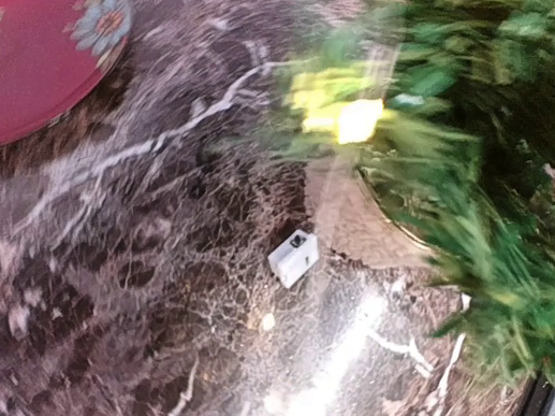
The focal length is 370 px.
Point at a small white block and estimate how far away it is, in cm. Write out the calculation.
Position in the image: (295, 256)
Edges: (276, 274), (316, 236)
Apparent size = sqrt((316 - 276)^2 + (274 - 236)^2) = 55 px
Real size ≈ 3.3 cm
Distance = focal length * real size / apparent size = 370 * 3.3 / 55 = 22.2 cm
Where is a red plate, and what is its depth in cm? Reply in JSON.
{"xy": [42, 47], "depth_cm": 16.2}
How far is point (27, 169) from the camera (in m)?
0.16
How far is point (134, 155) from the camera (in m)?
0.18
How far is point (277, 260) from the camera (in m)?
0.21
